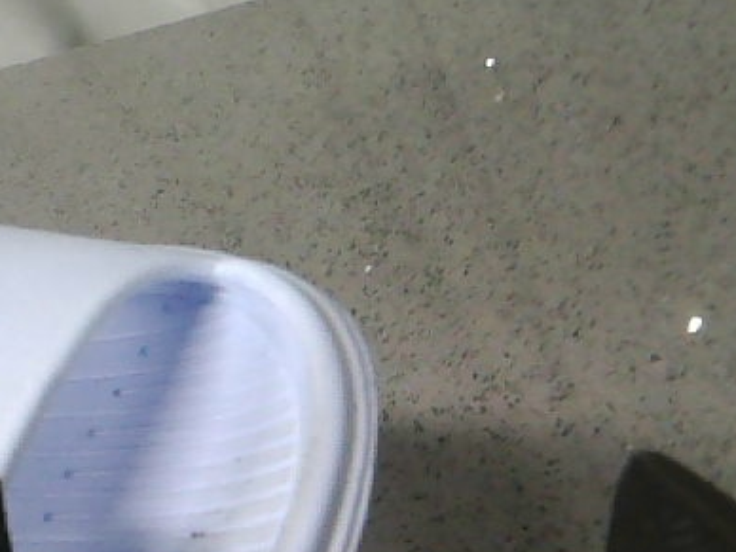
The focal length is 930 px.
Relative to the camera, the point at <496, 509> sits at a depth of 29.1 cm.
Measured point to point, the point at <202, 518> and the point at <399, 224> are 24.2 cm apart.
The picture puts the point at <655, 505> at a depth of 10.5 cm.
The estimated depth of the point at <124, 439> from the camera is 17.5 cm.
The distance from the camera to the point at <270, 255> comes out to 41.5 cm.
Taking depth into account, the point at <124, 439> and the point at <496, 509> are 15.0 cm apart.
